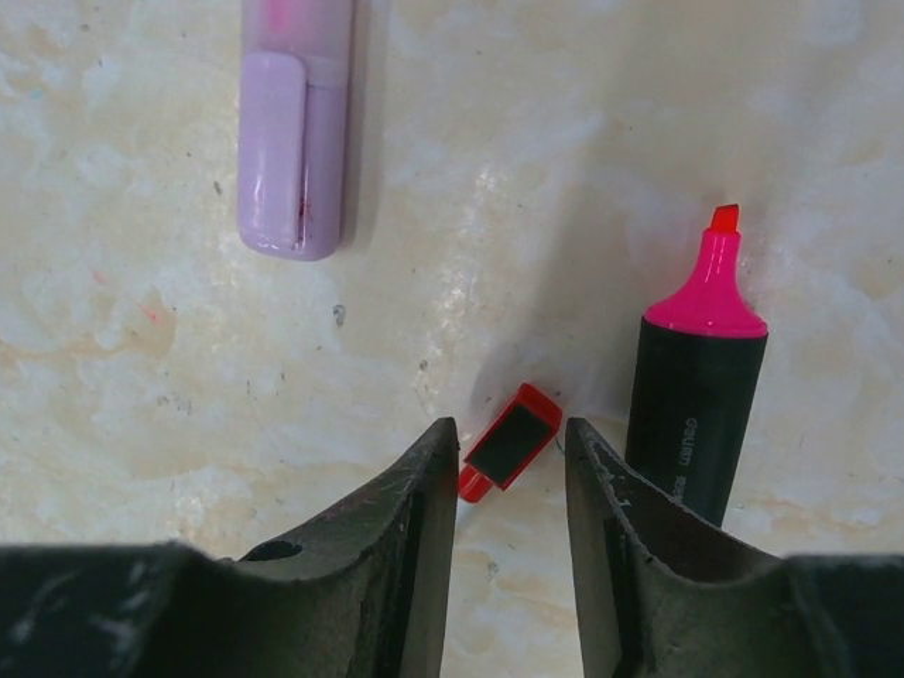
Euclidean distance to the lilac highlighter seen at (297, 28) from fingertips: 10.0 cm
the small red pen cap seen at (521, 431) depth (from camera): 14.8 cm
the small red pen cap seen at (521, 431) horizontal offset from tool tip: Right 0.2 cm
